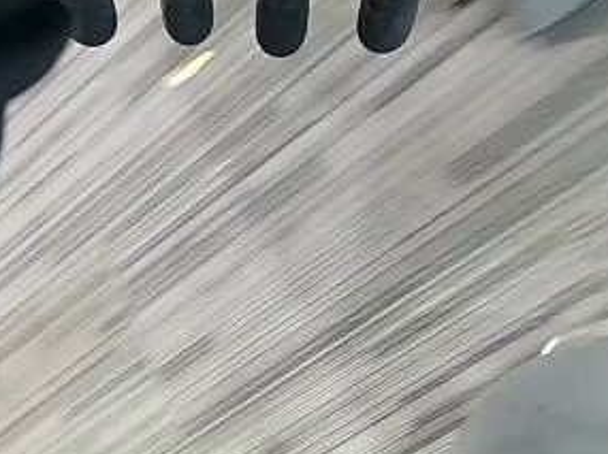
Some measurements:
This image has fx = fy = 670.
Point (131, 212): less than 1900 mm from camera?
[A] Yes [B] No
A
Not the pixel distance, the real one: how far is point (468, 52) from point (596, 13)?
[A] 73 mm [B] 117 mm
B
From this vantage point, how far off is point (387, 401)?
[A] 657 mm [B] 162 mm [C] 1324 mm [D] 326 mm
A
distance from point (327, 152) to point (131, 212)?
[A] 139 mm [B] 273 mm [C] 1064 mm [D] 539 mm
B
What's the z-distance of point (391, 290) from the camera?
[A] 682 mm [B] 314 mm
A
In this picture, how far from the camera is point (444, 267)?
[A] 665 mm [B] 1149 mm
A
